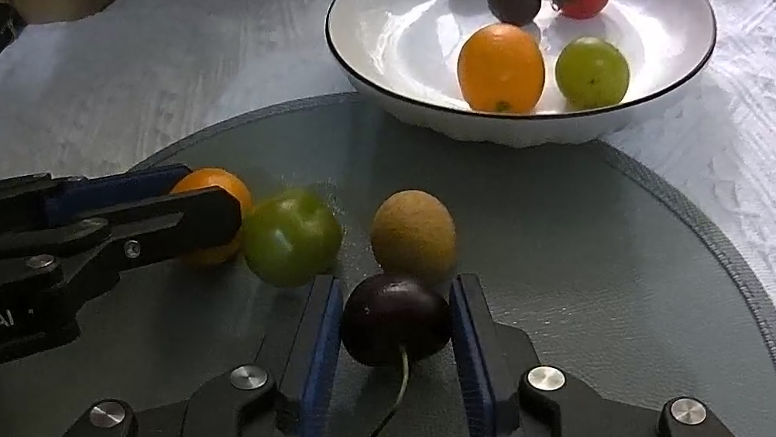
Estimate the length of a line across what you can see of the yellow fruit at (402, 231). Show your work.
Actual size ≈ 2.5 cm
Edges: (372, 223), (455, 245)
Size in the image = √((455 − 372)² + (245 − 223)²) = 86 px
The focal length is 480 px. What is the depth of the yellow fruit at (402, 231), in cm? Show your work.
Distance from the camera = focal length × actual size / size in the image = 480 × 2.5 / 86 = 14.0 cm
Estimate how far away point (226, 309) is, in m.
0.152
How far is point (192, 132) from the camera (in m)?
0.225
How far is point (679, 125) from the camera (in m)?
0.169
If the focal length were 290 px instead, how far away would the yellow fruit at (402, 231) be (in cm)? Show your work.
Distance from the camera = focal length × actual size / size in the image = 290 × 2.5 / 86 = 8.4 cm
